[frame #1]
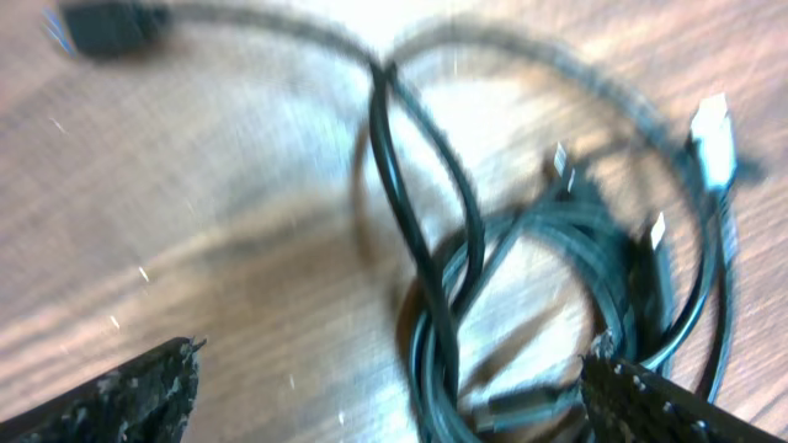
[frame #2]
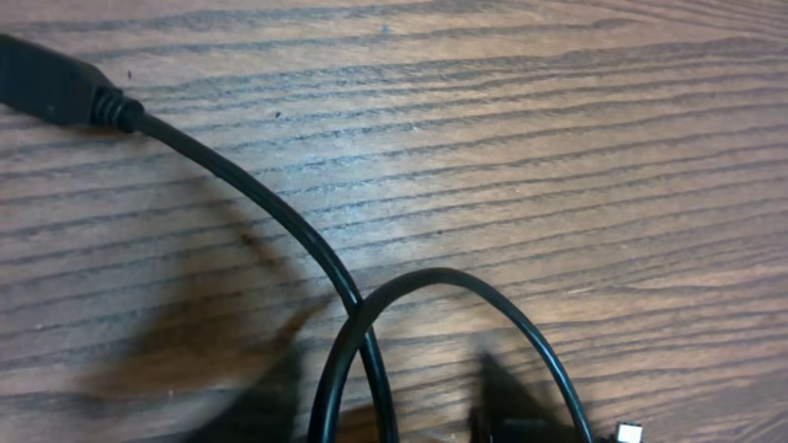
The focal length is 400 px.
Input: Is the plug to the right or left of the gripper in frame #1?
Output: left
